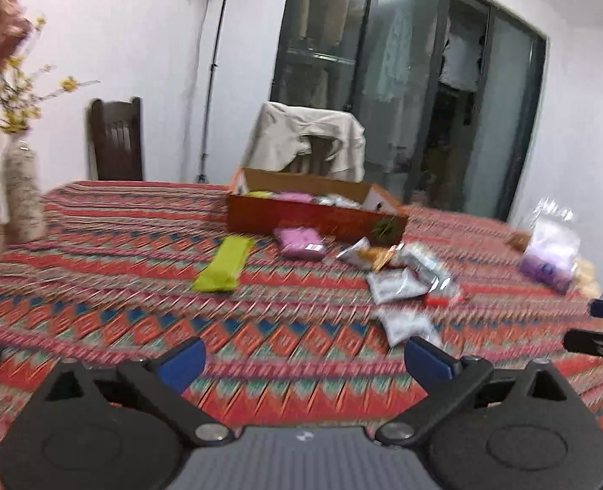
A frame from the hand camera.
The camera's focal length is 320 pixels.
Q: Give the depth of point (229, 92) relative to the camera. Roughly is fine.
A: Roughly 176 centimeters.
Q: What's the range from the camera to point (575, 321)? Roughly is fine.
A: That's 42 centimeters.
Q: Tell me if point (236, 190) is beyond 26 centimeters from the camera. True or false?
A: True.
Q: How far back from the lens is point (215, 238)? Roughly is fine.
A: Roughly 51 centimeters from the viewpoint.
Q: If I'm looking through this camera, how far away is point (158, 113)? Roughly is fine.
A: I'd say 131 centimeters.
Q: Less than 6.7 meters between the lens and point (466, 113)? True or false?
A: True.
